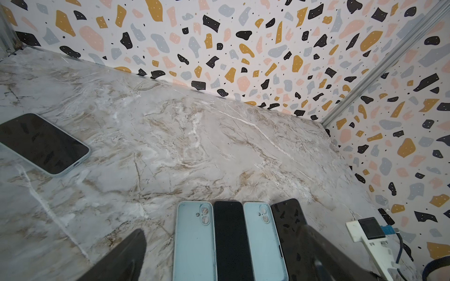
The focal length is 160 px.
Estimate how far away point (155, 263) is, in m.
0.26
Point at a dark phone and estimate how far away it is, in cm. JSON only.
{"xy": [235, 268], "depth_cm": 29.0}
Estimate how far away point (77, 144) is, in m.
0.32
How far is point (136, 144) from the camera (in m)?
0.38
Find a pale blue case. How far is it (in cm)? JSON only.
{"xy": [268, 260], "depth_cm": 32.4}
